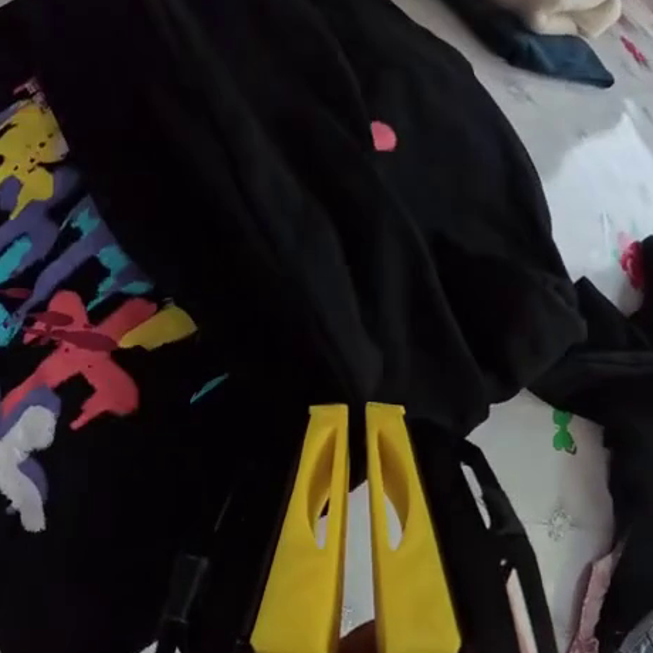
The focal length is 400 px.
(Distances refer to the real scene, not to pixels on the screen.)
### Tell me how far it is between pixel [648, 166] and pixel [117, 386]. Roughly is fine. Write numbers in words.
Seventy-eight centimetres.

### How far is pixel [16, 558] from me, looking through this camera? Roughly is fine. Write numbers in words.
Twenty centimetres.

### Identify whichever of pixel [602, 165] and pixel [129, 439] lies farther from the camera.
Pixel [602, 165].

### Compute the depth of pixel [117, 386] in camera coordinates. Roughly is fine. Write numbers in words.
Twenty-four centimetres.

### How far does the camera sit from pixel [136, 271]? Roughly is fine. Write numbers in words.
Twenty-six centimetres.

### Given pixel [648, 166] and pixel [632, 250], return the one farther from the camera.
Pixel [648, 166].

